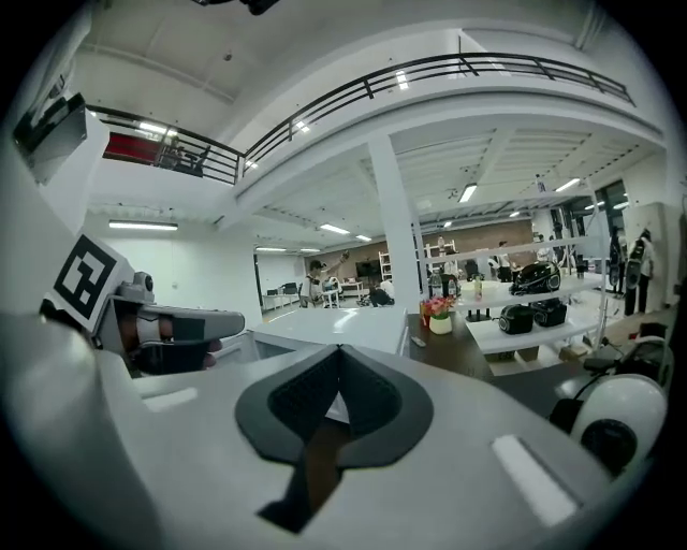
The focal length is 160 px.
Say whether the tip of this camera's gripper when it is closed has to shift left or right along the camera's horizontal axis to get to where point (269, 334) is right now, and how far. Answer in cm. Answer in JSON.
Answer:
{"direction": "left", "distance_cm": 18.5}

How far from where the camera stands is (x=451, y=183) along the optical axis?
8.236 feet

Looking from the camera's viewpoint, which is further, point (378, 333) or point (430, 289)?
point (430, 289)

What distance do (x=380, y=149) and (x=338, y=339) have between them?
1.524 m

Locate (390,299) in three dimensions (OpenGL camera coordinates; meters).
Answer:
(1.434, -0.864, -4.818)

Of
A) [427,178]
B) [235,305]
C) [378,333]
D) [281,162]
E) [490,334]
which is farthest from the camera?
[235,305]

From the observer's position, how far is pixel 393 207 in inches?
47.66

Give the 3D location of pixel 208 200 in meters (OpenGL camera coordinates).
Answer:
(-2.015, 1.058, -1.908)

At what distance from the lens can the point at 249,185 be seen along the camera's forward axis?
2009 millimetres

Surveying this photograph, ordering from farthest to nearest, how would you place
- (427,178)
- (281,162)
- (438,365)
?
1. (427,178)
2. (281,162)
3. (438,365)

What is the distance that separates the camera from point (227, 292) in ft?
10.085

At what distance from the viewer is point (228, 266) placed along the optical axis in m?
3.155

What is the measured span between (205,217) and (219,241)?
608 millimetres

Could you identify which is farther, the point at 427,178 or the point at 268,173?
the point at 427,178

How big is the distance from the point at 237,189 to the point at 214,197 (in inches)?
15.30

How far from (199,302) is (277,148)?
3.122 meters

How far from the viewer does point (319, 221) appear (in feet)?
13.729

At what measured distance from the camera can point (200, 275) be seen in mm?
2601

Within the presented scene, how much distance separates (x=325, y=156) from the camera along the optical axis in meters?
1.446

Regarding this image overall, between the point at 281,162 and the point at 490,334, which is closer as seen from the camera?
the point at 490,334

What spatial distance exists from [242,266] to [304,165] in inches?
114.52

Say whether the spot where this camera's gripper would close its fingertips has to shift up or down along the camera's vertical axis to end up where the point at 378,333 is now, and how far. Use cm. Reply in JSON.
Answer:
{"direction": "down", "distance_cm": 7.7}

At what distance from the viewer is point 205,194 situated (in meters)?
1.854

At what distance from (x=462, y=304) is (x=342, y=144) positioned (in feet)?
5.878

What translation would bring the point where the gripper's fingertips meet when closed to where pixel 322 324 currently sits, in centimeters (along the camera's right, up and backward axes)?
(-4.9, -9.3, -31.8)

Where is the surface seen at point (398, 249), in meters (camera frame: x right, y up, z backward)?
(0.432, 0.165, -1.222)

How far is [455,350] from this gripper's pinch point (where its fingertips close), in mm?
695
